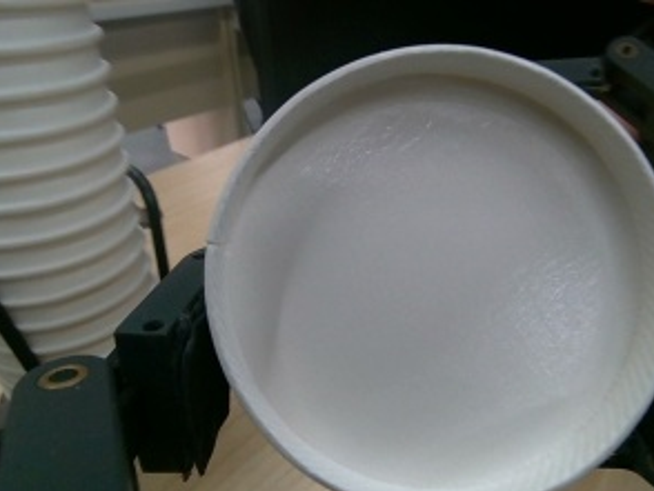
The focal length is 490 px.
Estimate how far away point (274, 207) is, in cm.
7.8
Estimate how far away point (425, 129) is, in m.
0.079
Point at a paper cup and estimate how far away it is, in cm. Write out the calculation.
Position in the image: (443, 263)
Opposite edges: (341, 489), (550, 72)
Span in the image = sqrt((550 - 341)^2 + (489 - 72)^2) = 466 px
True span ≈ 6.9 cm
Distance from the camera = focal length * true span / span in the image = 490 * 6.9 / 466 = 7.3 cm
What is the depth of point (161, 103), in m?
1.713
